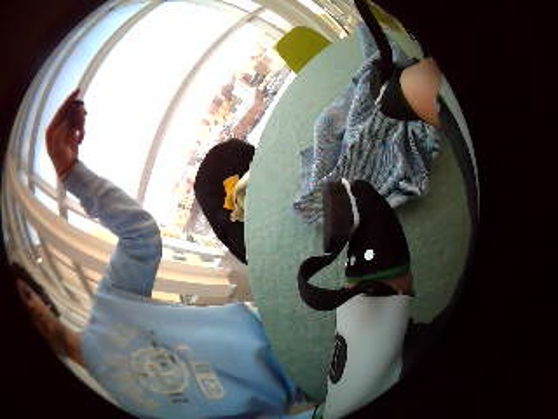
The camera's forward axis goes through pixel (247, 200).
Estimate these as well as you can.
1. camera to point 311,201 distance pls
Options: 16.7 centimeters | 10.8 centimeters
16.7 centimeters
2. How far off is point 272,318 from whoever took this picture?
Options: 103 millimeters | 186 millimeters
186 millimeters
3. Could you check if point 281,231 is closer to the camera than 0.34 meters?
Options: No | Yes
Yes
